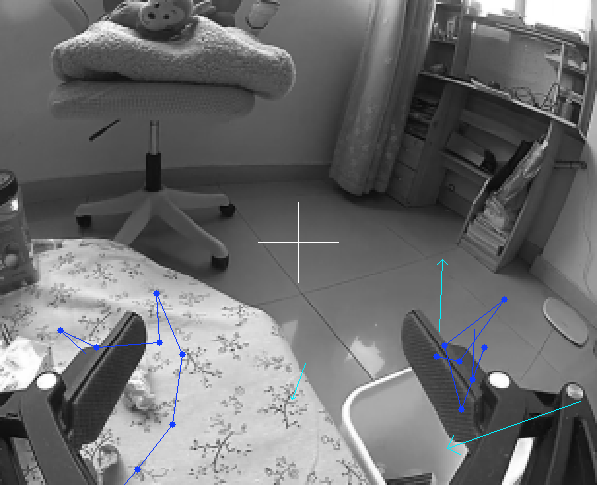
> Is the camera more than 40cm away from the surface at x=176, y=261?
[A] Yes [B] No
[A] Yes
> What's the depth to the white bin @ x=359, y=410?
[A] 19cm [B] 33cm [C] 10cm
[B] 33cm
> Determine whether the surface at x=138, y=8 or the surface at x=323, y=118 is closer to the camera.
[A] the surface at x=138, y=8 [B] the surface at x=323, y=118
[A] the surface at x=138, y=8
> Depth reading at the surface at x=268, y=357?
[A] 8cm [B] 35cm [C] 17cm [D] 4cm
[B] 35cm
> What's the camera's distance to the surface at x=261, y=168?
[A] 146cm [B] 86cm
[A] 146cm
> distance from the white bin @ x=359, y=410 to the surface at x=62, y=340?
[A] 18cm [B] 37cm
[B] 37cm
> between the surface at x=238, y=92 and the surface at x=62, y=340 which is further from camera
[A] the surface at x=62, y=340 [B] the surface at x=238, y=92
[B] the surface at x=238, y=92
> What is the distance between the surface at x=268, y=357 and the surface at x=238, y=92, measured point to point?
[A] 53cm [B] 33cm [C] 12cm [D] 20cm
[A] 53cm
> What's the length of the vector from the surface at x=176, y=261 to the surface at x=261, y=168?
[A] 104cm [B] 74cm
[B] 74cm
